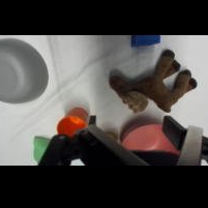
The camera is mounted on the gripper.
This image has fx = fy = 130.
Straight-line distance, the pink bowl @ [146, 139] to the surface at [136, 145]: 1.5 inches.
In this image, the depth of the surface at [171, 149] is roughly 16.0 inches.
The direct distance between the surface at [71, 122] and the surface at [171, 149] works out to 13.0 inches.
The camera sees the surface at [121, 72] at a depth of 13.9 inches.
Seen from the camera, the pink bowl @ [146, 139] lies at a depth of 16.5 inches.
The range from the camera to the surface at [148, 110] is 15.4 inches.
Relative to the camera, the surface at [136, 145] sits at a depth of 16.8 inches.
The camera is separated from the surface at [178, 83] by 13.1 inches.
